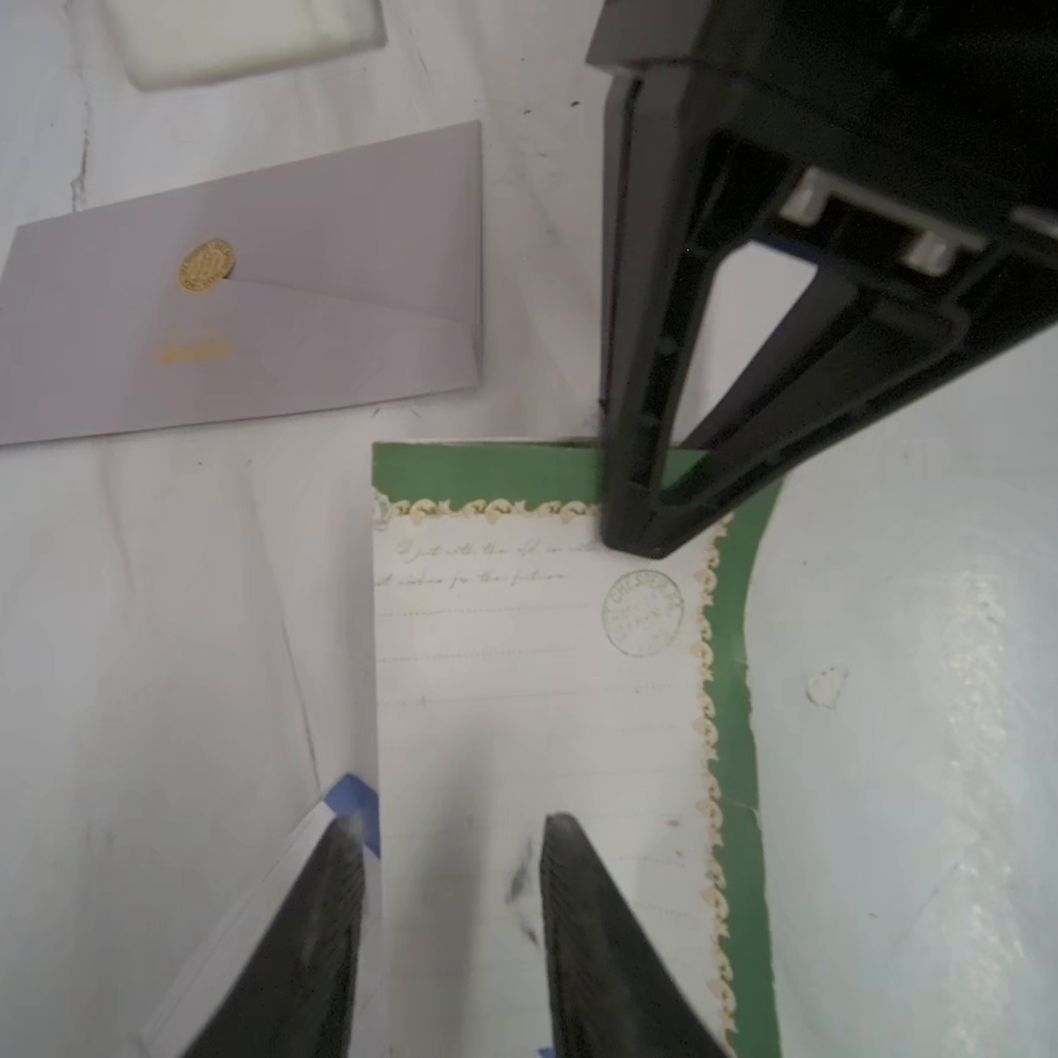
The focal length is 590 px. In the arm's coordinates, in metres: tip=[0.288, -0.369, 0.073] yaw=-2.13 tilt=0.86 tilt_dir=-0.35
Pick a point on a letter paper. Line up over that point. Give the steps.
Letter paper: at (532, 686)
Going straight down, the gripper lands at: (497, 827)
Error right in the image ≈ 0.009 m
Error up in the image ≈ 0.027 m
Image right, in the arm's axes = (cos(yaw), sin(yaw)) = (cos(-2.13), sin(-2.13)) = (-0.531, -0.848)
Image up, in the arm's axes = (-sin(yaw), cos(yaw)) = (0.848, -0.531)
Move = error right * image right + error up * image up = 0.009 * (-0.531, -0.848) + 0.027 * (0.848, -0.531) = (0.018, -0.022) m
Target = tip + move = (0.288, -0.369) + (0.018, -0.022) = (0.306, -0.391) m
Length of the move = sqrt(0.018^2 + (-0.022)^2) = 0.028 m
Lined up already (within 0.02 m)? 0.028 >= 0.02, so no
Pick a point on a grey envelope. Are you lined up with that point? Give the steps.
Grey envelope: at (221, 294)
Going straight down, the gripper lands at: (497, 827)
Error right in the image ≈ -0.106 m
Error up in the image ≈ 0.171 m
Image right, in the arm's axes = (cos(yaw), sin(yaw)) = (cos(-2.13), sin(-2.13)) = (-0.531, -0.848)
Image up, in the arm's axes = (-sin(yaw), cos(yaw)) = (0.848, -0.531)
Move = error right * image right + error up * image up = -0.106 * (-0.531, -0.848) + 0.171 * (0.848, -0.531) = (0.201, -0.001) m
Target = tip + move = (0.288, -0.369) + (0.201, -0.001) = (0.489, -0.370) m
Length of the move = sqrt(0.201^2 + (-0.001)^2) = 0.201 m
Lined up (within 0.02 m)? 0.201 >= 0.02, so no
